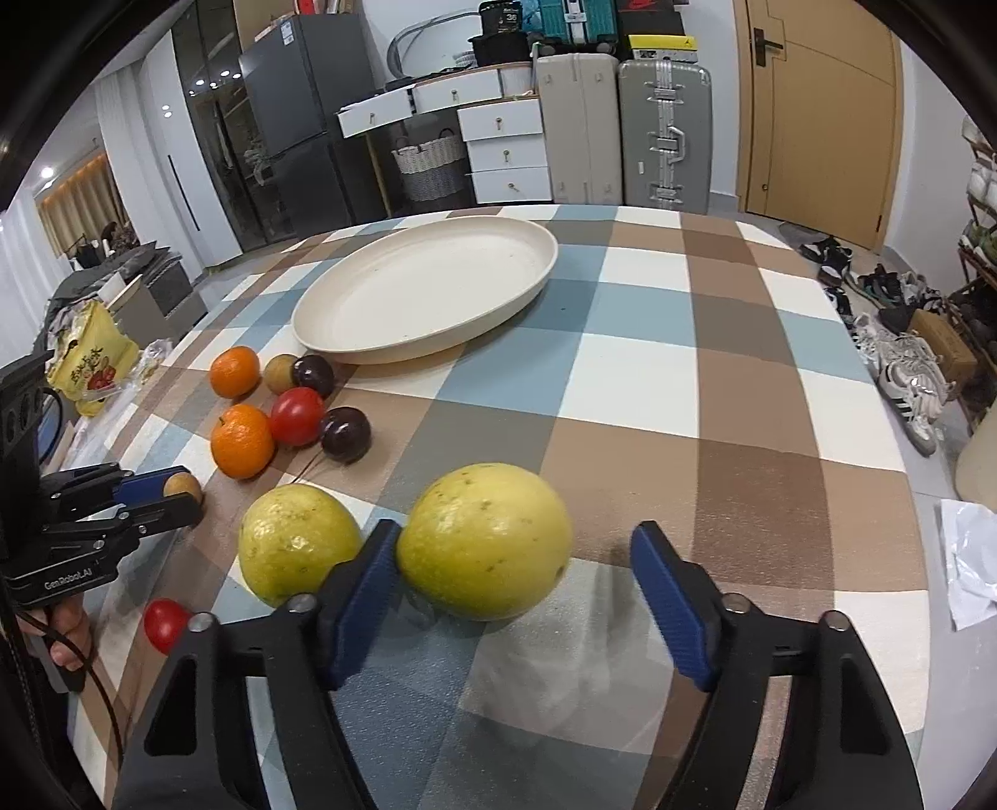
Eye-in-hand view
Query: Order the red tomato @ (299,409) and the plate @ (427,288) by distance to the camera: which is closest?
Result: the red tomato
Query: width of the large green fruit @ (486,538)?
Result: 5.1 centimetres
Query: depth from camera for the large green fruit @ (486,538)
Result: 10.4 centimetres
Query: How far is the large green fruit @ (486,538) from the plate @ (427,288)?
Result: 25.1 centimetres
